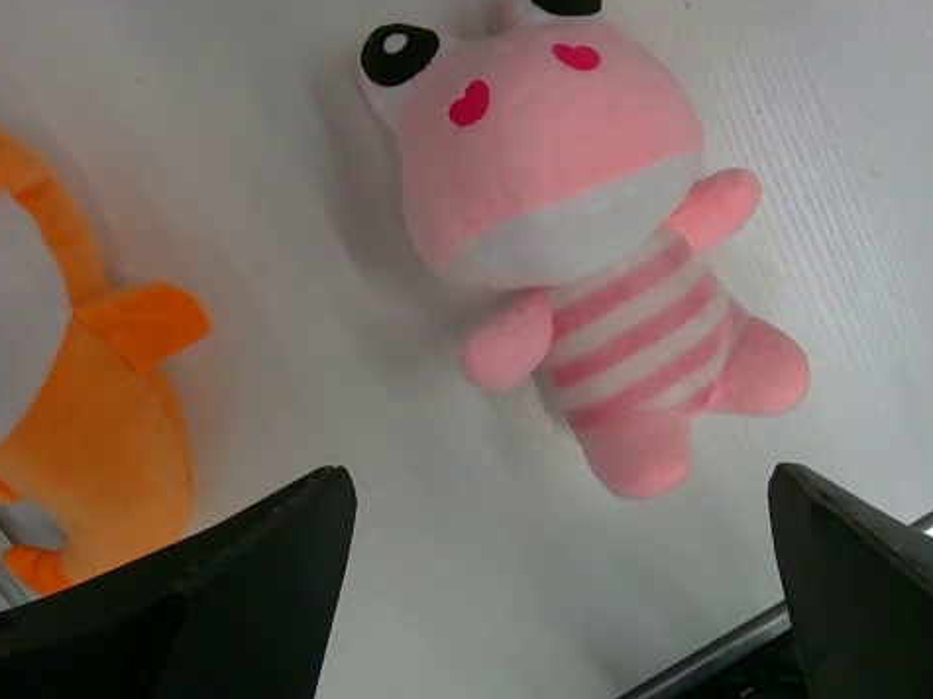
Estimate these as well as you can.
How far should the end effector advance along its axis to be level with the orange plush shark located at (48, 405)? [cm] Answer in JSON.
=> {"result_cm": 7.4}
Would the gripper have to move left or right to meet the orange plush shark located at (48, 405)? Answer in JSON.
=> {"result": "left"}
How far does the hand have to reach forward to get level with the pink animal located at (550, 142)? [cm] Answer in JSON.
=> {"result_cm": 13.6}
